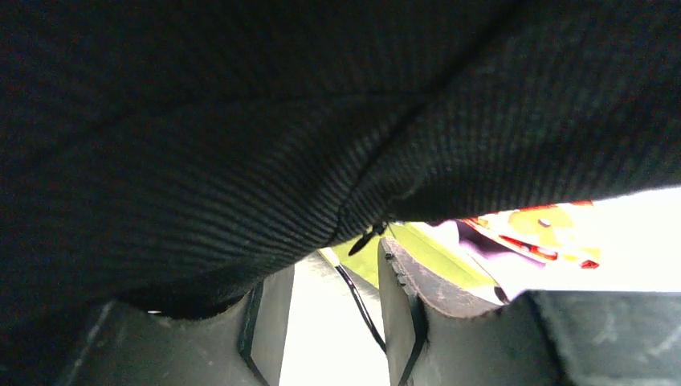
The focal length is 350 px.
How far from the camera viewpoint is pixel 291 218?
0.07 metres

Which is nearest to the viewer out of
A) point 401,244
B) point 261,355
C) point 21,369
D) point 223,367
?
point 21,369

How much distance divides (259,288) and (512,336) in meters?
0.07

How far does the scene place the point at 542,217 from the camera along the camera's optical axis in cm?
35.5

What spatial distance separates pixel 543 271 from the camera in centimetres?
34.0

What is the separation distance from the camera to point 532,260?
0.34 meters

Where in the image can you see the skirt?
(241, 121)

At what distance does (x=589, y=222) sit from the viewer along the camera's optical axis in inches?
13.99

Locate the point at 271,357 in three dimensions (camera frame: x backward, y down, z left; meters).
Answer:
(-0.098, 0.046, 0.019)

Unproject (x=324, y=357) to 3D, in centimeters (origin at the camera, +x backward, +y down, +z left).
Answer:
(-37.7, 17.7, 1.8)

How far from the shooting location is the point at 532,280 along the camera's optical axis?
1.098 feet

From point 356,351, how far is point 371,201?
0.37 metres

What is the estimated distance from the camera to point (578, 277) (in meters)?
0.34

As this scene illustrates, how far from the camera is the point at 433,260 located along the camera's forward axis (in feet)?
1.10

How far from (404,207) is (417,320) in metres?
0.02

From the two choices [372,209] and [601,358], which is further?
[372,209]

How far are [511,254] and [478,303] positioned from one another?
0.31 metres

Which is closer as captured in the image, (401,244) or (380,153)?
(380,153)
